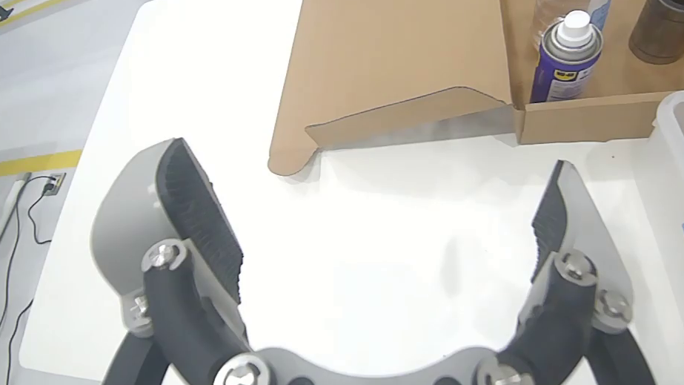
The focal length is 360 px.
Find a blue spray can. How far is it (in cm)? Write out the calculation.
Pixel: (570, 47)
Edges: (539, 53), (594, 64)
Span in the image = sqrt((594 - 539)^2 + (64 - 53)^2) = 56 px
Physical span: about 4.0 cm
Depth = focal length * physical span / span in the image = 360 * 4.0 / 56 = 25.7 cm
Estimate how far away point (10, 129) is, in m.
2.066
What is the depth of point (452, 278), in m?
0.306
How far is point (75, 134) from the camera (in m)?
1.826
